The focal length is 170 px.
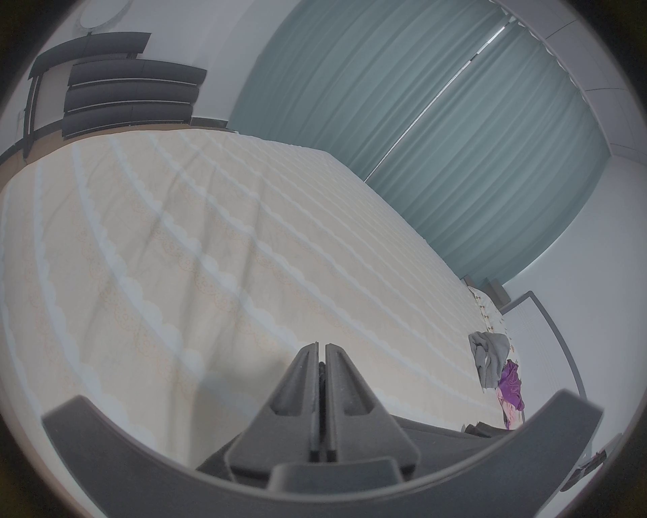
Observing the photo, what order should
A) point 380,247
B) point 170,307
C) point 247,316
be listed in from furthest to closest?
point 380,247, point 247,316, point 170,307

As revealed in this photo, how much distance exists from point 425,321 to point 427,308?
64mm

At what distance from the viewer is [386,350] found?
242mm

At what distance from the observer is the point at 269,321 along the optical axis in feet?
0.57

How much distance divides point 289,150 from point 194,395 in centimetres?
75.0

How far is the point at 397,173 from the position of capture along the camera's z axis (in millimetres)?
1206

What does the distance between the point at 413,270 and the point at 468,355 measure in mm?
336

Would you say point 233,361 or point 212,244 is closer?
point 233,361

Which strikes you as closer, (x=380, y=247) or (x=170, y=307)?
(x=170, y=307)

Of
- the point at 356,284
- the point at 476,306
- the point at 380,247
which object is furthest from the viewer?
the point at 476,306

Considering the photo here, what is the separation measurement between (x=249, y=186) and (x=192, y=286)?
0.23m

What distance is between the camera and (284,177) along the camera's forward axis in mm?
414

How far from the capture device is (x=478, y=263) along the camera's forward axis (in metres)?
1.27

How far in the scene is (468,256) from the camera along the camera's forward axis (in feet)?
4.20

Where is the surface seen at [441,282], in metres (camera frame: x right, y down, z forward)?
(0.533, 0.102, 0.686)

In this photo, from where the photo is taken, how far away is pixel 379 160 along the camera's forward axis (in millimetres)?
1209

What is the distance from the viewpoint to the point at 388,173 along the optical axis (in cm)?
122.6

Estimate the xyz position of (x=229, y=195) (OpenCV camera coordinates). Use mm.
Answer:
(-153, -106, 258)

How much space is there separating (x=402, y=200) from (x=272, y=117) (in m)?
1.41

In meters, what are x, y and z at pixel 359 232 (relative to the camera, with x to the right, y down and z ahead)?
(0.096, -0.071, 0.452)

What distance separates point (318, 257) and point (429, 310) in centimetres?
35.4

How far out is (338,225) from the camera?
41.0 cm

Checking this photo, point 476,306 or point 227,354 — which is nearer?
point 227,354
